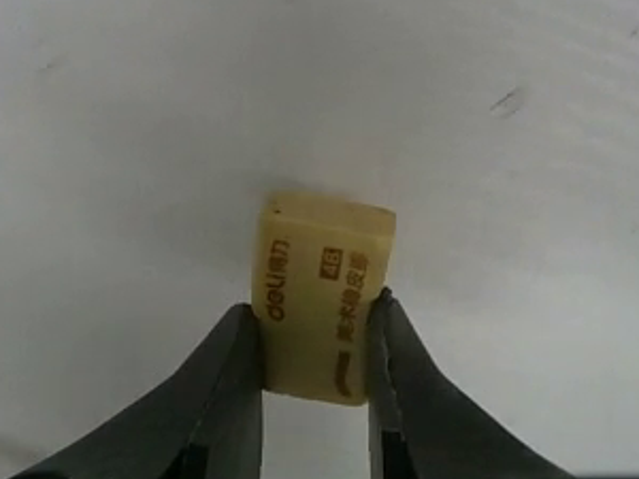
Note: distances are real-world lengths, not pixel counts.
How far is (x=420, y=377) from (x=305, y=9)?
0.070 metres

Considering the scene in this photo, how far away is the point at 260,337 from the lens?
0.460ft

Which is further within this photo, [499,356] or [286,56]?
[499,356]

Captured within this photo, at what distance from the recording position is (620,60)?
5.46 inches

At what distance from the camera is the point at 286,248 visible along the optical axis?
0.451 ft

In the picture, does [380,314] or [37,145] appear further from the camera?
[37,145]

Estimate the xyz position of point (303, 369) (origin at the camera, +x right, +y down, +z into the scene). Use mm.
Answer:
(-3, 22, 144)

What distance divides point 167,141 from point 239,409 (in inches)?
2.45

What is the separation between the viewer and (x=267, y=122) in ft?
0.502

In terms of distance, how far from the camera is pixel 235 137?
15.5 cm

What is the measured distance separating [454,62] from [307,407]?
8.0cm

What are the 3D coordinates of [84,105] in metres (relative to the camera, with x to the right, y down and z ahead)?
(-0.044, -0.025, 0.157)

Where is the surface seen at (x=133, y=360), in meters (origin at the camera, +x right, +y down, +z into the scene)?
(-0.040, 0.026, 0.181)

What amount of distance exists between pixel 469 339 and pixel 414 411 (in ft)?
0.249

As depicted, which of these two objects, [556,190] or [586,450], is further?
[586,450]

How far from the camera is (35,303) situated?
17.9cm

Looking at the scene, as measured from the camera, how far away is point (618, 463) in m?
0.175

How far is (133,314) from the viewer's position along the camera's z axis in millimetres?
176

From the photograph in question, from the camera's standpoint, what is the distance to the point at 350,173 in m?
0.155

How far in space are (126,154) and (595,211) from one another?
0.088m
